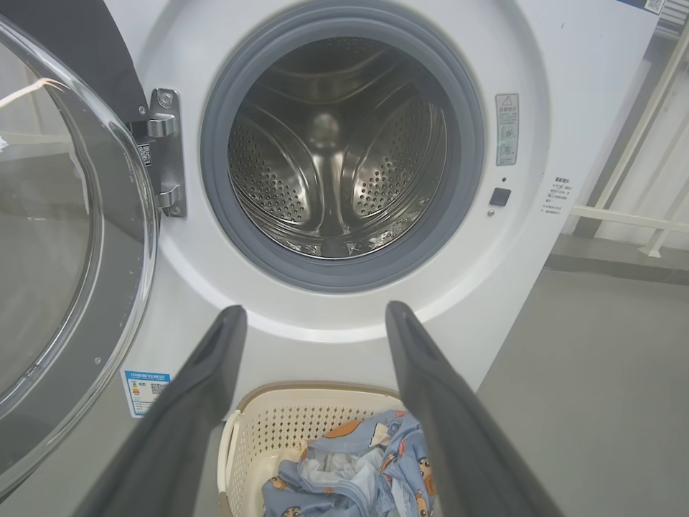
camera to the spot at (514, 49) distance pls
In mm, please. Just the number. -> 365
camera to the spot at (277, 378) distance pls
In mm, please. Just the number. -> 553
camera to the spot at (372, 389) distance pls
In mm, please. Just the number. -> 572
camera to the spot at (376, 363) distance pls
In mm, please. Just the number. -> 562
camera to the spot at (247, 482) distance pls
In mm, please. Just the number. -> 513
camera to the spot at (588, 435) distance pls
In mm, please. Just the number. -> 733
